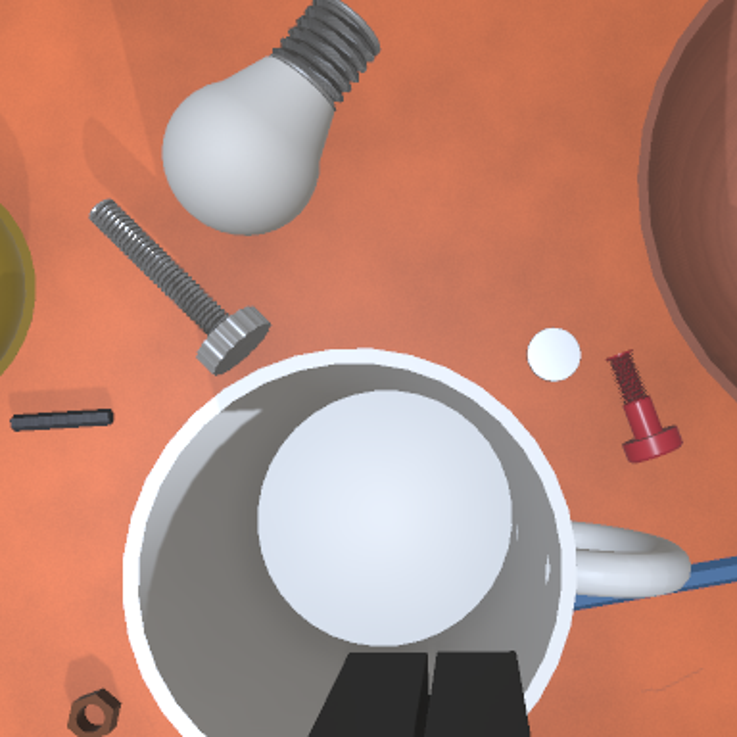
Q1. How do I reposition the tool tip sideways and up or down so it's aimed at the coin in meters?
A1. right: 0.025, then up: 0.008

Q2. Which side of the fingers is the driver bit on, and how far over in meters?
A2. left: 0.133

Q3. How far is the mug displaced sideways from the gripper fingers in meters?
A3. left: 0.040

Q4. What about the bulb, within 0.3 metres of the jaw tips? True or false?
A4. True

